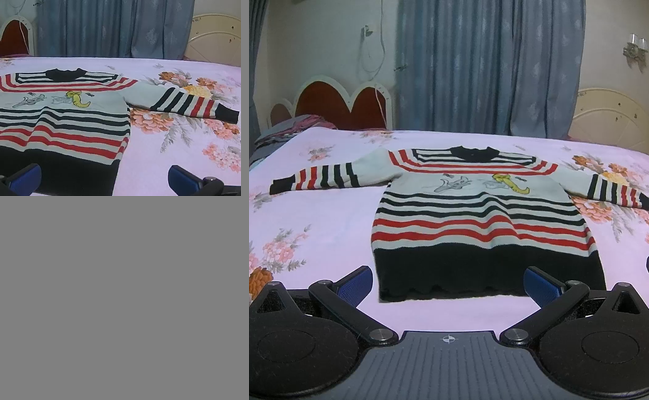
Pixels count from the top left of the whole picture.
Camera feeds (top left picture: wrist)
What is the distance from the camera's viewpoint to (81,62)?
2.927 ft

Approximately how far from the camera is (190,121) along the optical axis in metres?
0.507

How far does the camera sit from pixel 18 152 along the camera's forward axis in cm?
34.2

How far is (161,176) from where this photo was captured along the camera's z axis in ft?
1.080

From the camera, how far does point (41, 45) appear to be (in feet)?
6.190

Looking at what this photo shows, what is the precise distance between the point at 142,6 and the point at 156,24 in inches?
8.93

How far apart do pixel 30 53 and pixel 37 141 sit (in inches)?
72.38

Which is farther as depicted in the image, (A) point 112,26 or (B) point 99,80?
(A) point 112,26

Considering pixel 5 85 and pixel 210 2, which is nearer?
pixel 5 85

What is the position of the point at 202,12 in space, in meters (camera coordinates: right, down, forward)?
(0.913, -0.959, 1.889)

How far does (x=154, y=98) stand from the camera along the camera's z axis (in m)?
0.603

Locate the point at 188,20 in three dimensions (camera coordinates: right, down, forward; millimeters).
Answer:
(704, -812, 1844)

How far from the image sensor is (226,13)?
191.0 centimetres

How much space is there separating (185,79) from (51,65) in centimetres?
57.9

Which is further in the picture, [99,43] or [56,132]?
[99,43]

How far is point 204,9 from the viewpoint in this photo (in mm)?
1878

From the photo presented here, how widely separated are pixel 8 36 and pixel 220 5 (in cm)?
237.9

